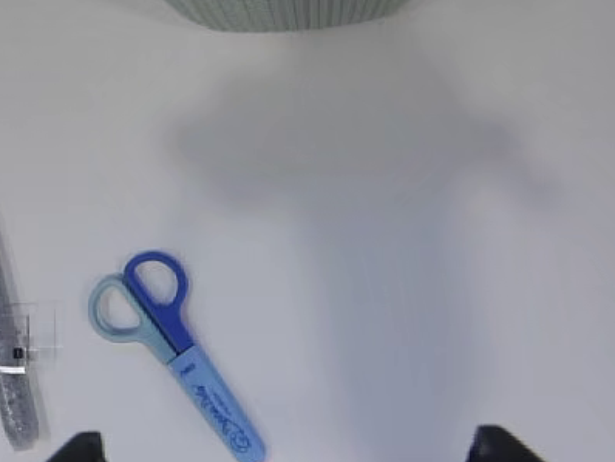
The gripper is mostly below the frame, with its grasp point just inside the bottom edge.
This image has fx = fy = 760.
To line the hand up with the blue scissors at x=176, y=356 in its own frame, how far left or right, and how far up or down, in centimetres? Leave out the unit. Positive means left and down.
(4.9, 11.6)
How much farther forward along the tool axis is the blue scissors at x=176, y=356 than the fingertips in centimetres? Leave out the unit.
23.9
